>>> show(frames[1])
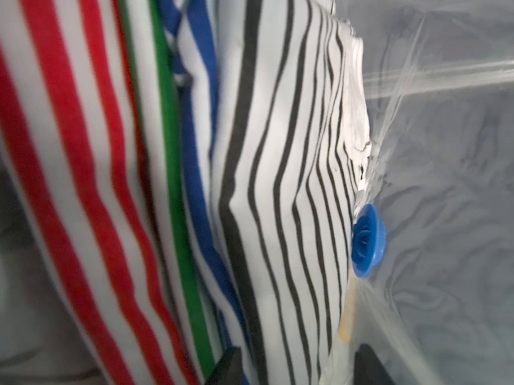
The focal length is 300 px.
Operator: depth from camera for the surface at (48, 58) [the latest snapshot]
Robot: 6.3 centimeters
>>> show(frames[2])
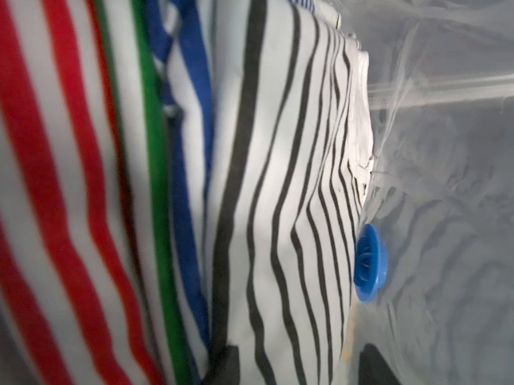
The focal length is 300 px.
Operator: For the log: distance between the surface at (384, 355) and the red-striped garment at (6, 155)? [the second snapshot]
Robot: 62.0 centimeters
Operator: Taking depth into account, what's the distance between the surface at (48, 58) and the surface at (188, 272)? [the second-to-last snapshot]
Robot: 6.1 centimeters
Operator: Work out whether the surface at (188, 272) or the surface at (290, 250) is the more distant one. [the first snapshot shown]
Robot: The surface at (290, 250)
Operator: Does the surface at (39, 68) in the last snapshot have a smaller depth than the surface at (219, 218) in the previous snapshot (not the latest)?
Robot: Yes
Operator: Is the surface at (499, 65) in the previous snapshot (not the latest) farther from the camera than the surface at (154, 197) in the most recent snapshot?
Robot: Yes
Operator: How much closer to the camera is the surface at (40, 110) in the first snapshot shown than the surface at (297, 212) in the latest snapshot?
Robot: 7.3 centimeters
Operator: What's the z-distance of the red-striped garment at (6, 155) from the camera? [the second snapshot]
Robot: 5.7 centimeters
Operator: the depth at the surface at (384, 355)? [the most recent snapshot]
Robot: 53.0 centimeters
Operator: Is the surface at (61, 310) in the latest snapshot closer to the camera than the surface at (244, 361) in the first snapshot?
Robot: Yes
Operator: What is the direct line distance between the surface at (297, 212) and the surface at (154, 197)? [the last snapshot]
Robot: 7.0 centimeters
